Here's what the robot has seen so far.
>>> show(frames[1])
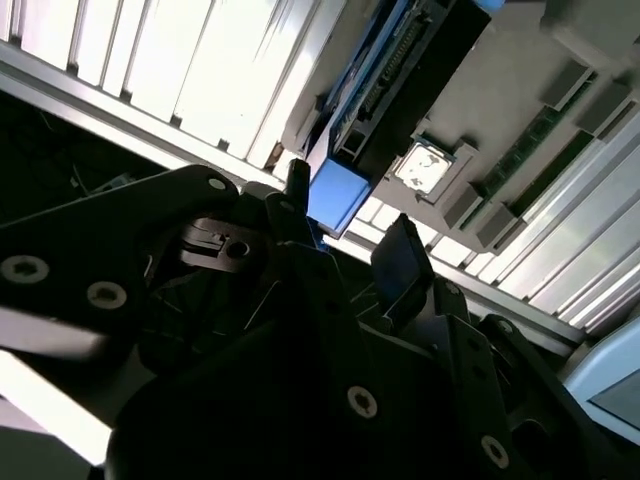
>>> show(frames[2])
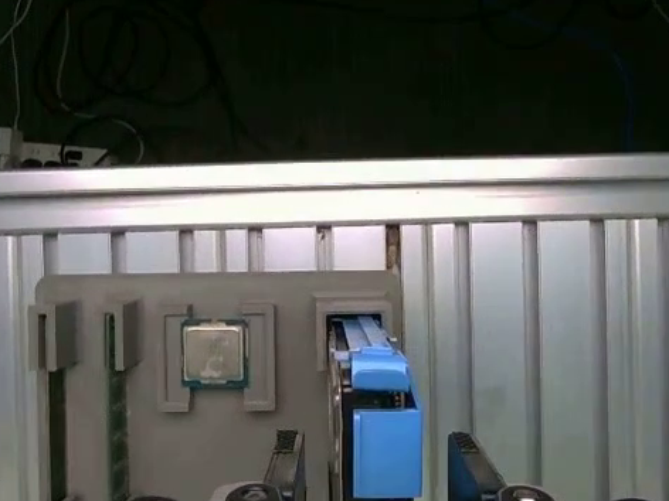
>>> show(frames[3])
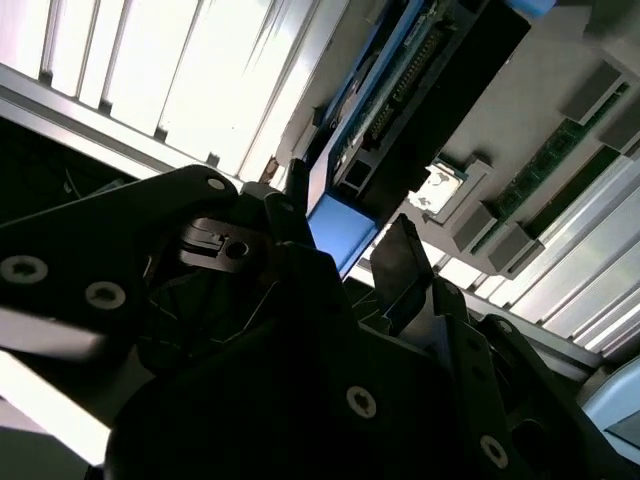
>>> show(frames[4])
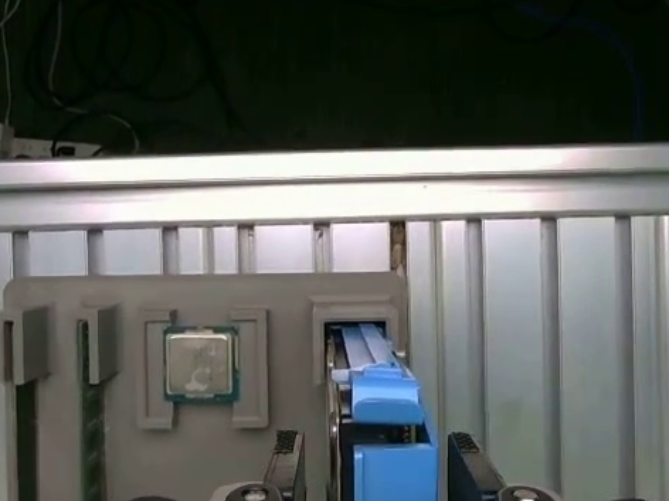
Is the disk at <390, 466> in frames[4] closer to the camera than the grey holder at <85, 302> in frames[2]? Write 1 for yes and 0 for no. 1
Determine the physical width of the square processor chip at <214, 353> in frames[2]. ~1.4 inches
